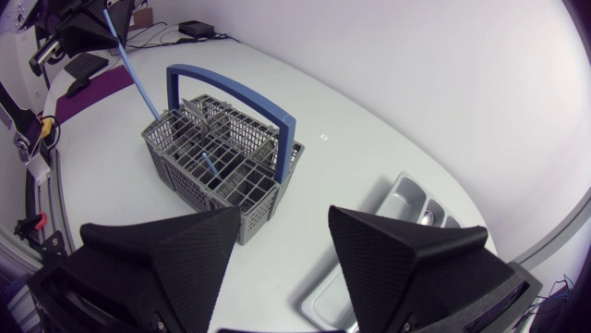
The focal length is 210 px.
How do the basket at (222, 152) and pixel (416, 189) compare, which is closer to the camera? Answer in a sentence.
Out of the basket at (222, 152) and pixel (416, 189), closest to the camera is the basket at (222, 152).
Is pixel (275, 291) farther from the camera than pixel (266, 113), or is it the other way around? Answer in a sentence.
Out of pixel (275, 291) and pixel (266, 113), the one further from the camera is pixel (275, 291).
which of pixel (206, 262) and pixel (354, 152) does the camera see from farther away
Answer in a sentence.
Of pixel (206, 262) and pixel (354, 152), the more remote from the camera is pixel (354, 152).
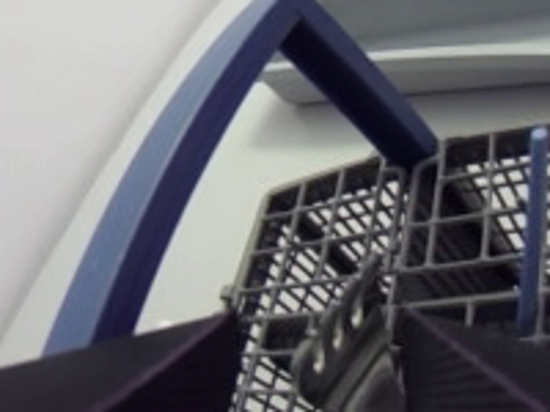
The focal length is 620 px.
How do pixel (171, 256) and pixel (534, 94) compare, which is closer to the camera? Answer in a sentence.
Out of pixel (171, 256) and pixel (534, 94), closest to the camera is pixel (534, 94).
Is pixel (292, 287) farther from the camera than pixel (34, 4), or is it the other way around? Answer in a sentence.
Out of pixel (292, 287) and pixel (34, 4), the one further from the camera is pixel (34, 4).
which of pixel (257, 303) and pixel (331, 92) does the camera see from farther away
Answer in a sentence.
Of pixel (257, 303) and pixel (331, 92), the more remote from the camera is pixel (257, 303).
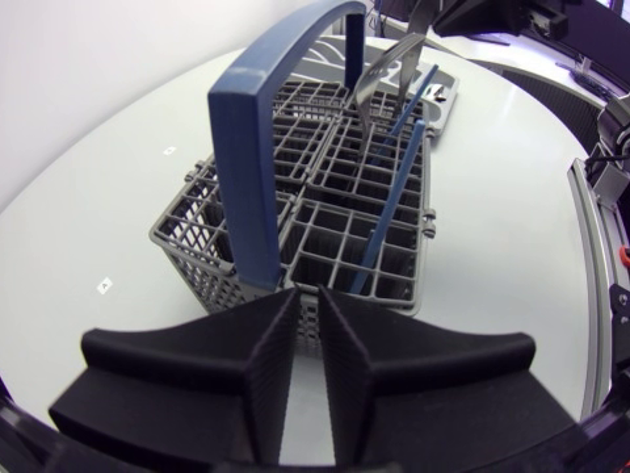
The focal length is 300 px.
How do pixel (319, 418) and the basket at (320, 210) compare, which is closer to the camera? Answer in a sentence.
Out of pixel (319, 418) and the basket at (320, 210), closest to the camera is the basket at (320, 210).
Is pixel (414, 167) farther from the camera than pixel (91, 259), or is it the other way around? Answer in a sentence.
Out of pixel (414, 167) and pixel (91, 259), the one further from the camera is pixel (91, 259).
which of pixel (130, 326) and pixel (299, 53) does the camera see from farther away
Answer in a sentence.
Of pixel (130, 326) and pixel (299, 53), the more remote from the camera is pixel (130, 326).
